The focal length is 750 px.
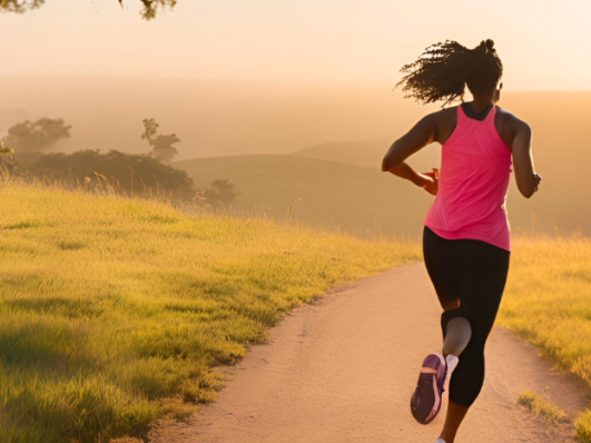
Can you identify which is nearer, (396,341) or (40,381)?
(40,381)

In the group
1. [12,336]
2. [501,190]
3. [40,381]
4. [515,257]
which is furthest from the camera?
[515,257]

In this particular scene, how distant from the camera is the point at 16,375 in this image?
540cm

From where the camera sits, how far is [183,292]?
9.12 m

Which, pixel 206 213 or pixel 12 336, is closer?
pixel 12 336

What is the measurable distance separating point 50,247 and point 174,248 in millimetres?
1910

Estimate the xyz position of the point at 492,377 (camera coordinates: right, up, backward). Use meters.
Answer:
(1.84, -1.46, -7.03)

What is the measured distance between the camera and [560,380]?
694cm

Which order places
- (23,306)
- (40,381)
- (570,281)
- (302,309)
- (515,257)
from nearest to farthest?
1. (40,381)
2. (23,306)
3. (302,309)
4. (570,281)
5. (515,257)

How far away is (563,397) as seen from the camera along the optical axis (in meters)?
6.38

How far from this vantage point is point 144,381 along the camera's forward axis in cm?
575

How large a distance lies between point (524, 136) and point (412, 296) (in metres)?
6.99

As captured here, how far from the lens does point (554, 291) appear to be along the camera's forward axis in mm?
10938

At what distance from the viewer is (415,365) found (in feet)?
24.0

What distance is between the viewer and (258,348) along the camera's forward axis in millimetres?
7489

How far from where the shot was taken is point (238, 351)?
7175mm

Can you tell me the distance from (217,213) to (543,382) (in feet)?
40.7

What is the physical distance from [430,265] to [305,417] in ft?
5.49

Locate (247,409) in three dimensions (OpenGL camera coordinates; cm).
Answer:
(-36, -141, -569)

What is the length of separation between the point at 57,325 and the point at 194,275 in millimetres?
3393

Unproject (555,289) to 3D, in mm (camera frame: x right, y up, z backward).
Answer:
(3828, -1004, -11007)

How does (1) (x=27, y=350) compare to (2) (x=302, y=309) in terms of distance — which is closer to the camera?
(1) (x=27, y=350)

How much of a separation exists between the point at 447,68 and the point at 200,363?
341 cm
